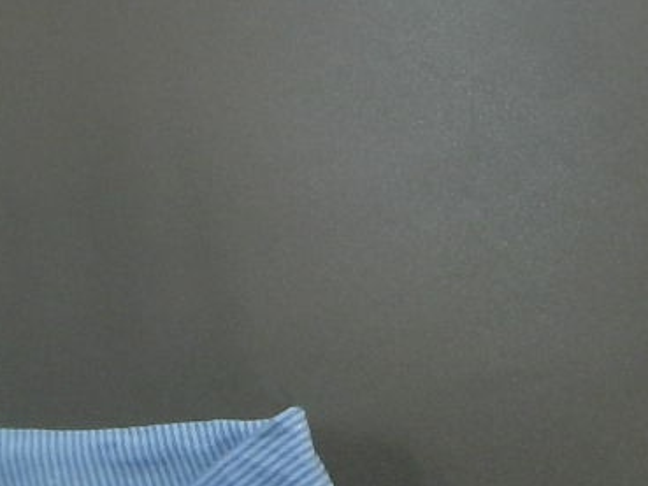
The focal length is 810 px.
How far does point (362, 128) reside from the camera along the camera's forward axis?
294 mm

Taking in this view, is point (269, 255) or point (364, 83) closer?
point (269, 255)

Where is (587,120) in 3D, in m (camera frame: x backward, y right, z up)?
(-0.285, 0.093, 0.044)

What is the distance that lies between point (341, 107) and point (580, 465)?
0.475 ft

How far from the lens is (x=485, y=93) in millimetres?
294

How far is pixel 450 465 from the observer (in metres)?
0.249

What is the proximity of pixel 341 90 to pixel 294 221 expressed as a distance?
0.056 metres

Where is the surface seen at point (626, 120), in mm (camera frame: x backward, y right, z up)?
(-283, 106, 43)

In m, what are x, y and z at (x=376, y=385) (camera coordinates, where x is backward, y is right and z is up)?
(-0.260, 0.017, -0.045)

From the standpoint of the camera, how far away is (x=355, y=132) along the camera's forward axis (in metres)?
0.294

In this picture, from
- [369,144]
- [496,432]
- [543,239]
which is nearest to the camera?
[496,432]

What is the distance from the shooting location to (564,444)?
247mm

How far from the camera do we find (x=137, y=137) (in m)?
0.304

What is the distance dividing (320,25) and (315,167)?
6.3cm

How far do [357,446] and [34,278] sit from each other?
127 mm

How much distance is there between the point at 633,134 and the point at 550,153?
0.029 meters

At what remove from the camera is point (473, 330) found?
0.862ft

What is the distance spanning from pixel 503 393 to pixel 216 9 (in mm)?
185

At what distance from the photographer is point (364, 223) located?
0.921 feet

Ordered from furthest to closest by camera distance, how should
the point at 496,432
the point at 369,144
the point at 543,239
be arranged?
the point at 369,144
the point at 543,239
the point at 496,432

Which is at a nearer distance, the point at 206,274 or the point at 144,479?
the point at 144,479

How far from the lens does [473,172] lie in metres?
0.283

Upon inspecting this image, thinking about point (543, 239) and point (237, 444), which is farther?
point (543, 239)
